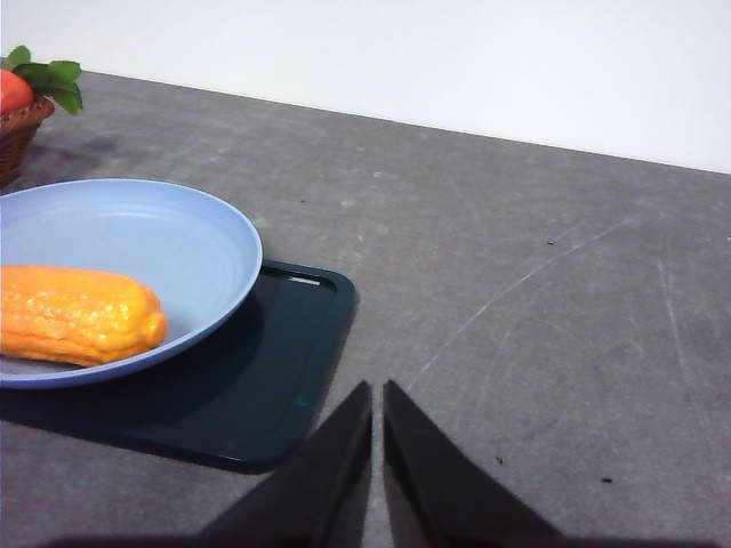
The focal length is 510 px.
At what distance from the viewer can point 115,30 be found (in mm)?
693

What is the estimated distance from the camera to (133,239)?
371mm

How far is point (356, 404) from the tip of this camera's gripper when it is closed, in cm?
2.0

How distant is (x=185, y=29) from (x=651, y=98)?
59.7 centimetres

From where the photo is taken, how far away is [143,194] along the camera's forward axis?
387 mm

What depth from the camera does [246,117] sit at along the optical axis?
64.4 cm

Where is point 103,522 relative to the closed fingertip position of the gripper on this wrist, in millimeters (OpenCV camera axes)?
(-110, 71, 85)

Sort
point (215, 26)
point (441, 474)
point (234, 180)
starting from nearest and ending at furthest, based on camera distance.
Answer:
point (441, 474), point (234, 180), point (215, 26)

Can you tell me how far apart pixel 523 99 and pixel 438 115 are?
109mm

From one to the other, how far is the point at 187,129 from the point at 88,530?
47.2 centimetres

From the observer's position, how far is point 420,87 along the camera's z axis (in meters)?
0.668

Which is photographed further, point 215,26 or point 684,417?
point 215,26

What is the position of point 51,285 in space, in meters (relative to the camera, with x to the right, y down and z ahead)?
(-0.157, 0.007, 0.252)

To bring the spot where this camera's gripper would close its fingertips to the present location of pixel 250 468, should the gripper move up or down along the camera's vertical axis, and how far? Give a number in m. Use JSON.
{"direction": "down", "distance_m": 0.059}

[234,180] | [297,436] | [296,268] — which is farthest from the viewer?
[234,180]

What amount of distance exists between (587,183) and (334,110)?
0.341 meters

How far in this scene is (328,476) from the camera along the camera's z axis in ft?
0.255

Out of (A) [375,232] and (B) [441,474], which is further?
(A) [375,232]

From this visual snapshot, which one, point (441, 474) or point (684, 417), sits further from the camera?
point (684, 417)

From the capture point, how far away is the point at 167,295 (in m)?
0.326

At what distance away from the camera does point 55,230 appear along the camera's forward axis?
14.26 inches

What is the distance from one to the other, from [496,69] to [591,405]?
1.574ft

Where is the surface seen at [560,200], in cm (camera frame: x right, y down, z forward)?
(19.2, -7.5, 53.4)

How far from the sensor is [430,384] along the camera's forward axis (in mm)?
292

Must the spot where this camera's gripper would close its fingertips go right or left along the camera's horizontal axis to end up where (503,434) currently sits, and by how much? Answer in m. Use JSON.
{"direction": "right", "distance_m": 0.066}

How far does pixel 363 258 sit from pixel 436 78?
0.364 m

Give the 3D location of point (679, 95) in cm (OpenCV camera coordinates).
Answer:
(36.7, -21.4, 62.4)
